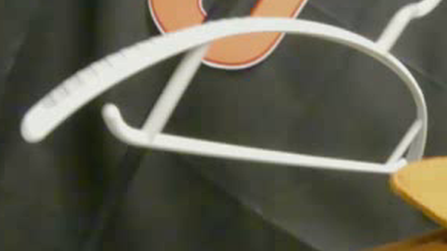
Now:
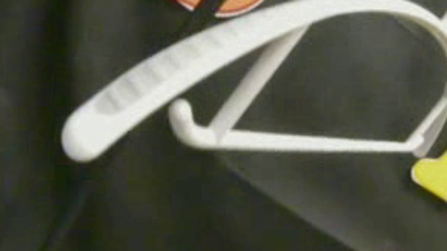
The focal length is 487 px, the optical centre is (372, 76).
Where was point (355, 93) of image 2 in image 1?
[367, 130]
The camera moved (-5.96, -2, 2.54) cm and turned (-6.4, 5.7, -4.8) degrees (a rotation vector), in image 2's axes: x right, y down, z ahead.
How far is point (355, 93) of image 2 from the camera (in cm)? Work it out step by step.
In image 1: (367, 130)
Lens distortion: too large to triangulate
Depth ~ 70.0 cm
